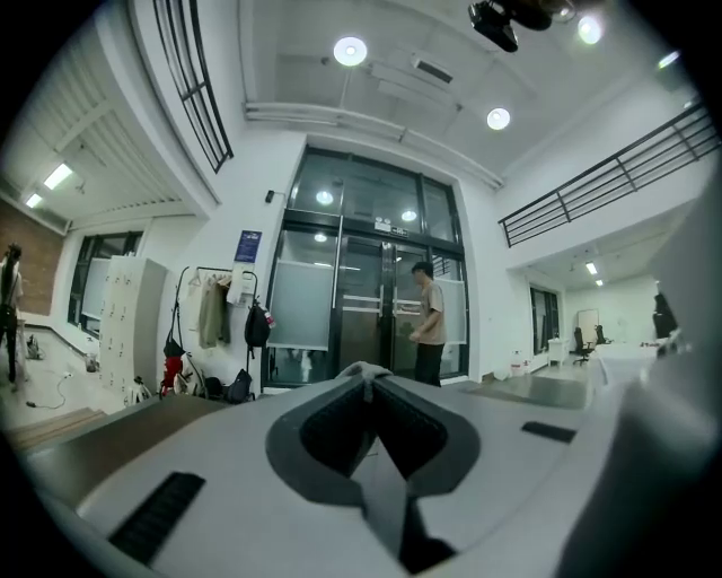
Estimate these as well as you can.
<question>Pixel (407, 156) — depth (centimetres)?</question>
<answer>Pixel (407, 156) sits about 303 centimeters away.</answer>
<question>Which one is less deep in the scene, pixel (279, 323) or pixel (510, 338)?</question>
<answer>I'd say pixel (279, 323).</answer>
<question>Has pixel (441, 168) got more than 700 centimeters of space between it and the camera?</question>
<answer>no</answer>
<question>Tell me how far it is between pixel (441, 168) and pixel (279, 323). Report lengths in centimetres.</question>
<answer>Roughly 453 centimeters in a straight line.</answer>
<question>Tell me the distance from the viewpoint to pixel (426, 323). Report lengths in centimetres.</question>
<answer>177 centimeters from the camera.</answer>
